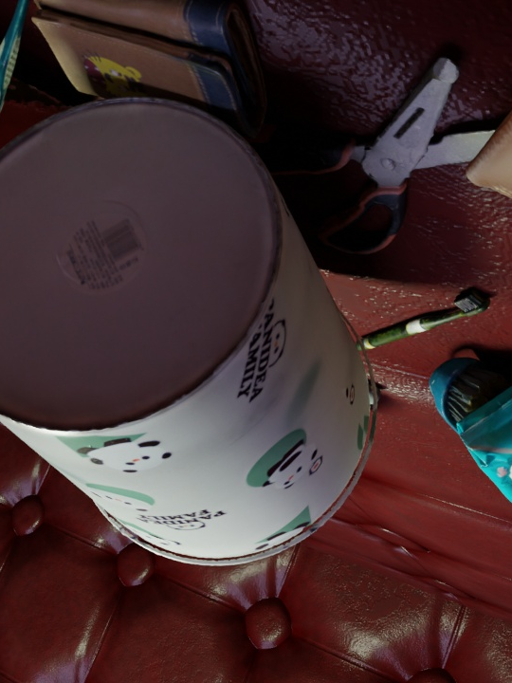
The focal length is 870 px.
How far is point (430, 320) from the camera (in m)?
0.650
